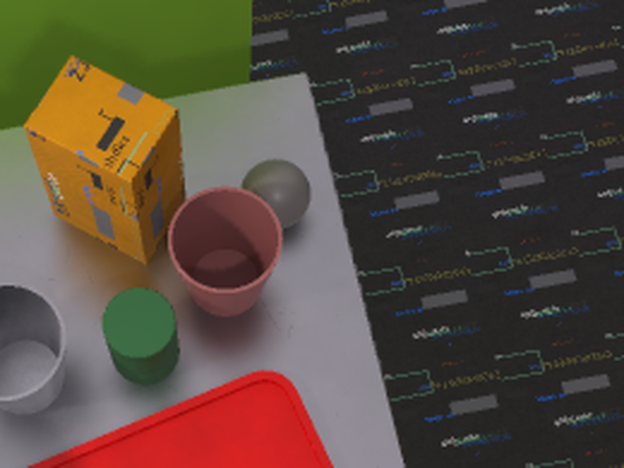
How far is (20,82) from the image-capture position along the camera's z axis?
4.865ft

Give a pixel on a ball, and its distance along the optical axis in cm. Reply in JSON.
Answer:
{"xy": [279, 188], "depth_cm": 98.4}

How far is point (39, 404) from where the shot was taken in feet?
3.061

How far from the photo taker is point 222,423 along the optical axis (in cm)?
96.7

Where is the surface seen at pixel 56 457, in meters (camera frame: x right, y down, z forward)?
(-0.195, 0.172, 0.939)

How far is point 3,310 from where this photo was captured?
0.929 meters

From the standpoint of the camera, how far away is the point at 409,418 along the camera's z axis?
181.3 cm

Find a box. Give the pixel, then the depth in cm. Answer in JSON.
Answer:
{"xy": [109, 157], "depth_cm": 86.1}

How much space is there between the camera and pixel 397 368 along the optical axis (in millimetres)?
1838

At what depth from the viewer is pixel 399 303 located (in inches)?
73.79

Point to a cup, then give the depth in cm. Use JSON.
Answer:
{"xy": [224, 248], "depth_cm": 101.7}

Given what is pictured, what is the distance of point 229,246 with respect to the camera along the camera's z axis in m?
1.014
